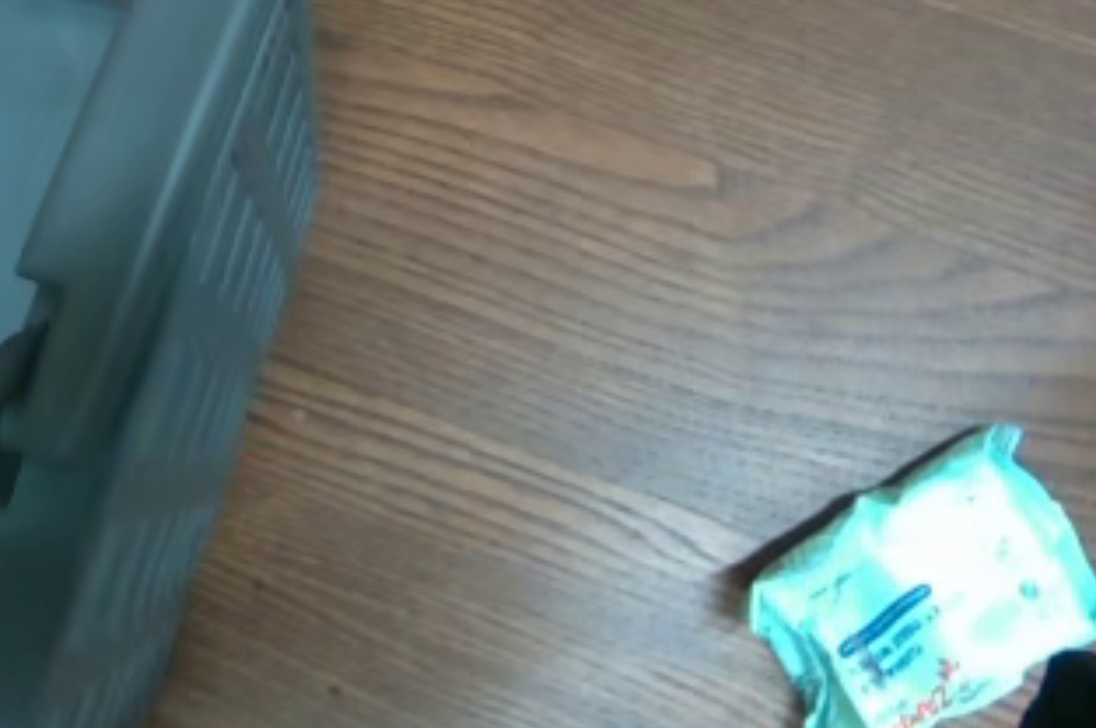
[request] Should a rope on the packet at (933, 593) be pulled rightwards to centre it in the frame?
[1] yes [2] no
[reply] 2
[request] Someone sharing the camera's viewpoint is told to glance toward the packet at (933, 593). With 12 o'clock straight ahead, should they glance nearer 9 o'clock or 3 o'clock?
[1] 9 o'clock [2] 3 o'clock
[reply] 2
